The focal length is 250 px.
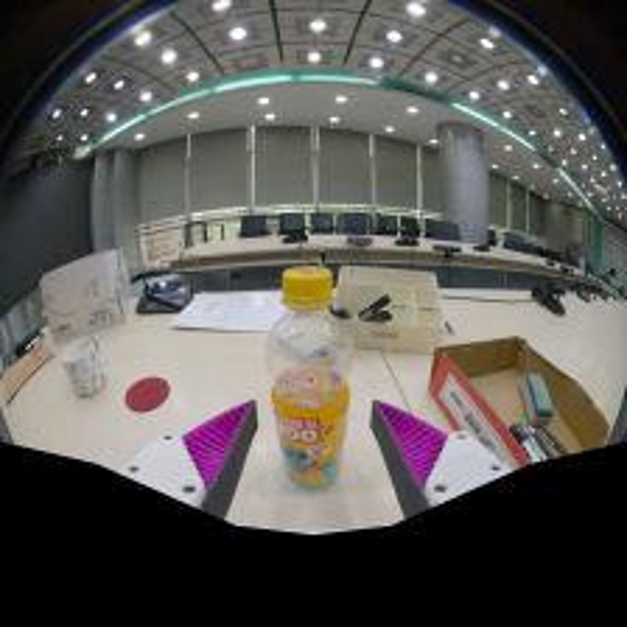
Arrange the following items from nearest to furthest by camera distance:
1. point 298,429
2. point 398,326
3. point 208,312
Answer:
point 298,429 → point 398,326 → point 208,312

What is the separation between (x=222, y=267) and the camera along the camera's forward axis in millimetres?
1736

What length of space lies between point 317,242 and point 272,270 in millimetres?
456

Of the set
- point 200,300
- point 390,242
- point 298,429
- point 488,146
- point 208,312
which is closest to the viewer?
point 298,429

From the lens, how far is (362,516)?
0.166 meters

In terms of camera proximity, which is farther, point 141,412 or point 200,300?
point 200,300

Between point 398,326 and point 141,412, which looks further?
point 398,326

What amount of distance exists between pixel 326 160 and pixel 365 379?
556.3cm

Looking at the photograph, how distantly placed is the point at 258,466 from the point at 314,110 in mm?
4959

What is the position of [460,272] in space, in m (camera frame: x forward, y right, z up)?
(1.960, 1.362, 0.370)

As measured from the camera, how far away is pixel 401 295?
19.67 inches

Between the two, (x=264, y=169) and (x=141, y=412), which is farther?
(x=264, y=169)

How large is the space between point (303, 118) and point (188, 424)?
5.324m

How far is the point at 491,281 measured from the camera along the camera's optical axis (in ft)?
6.858

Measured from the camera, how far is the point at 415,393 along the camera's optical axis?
0.333m

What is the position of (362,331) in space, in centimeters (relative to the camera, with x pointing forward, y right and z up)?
(44.1, 8.9, -3.5)

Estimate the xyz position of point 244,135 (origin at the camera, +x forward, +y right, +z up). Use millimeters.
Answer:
(4056, -1476, 3792)

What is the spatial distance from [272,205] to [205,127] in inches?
94.97

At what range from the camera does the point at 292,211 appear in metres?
5.019

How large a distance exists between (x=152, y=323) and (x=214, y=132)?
5.364 meters

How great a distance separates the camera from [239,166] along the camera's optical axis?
433.0 cm

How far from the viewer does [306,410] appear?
0.516 ft

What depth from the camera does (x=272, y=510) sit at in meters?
0.175
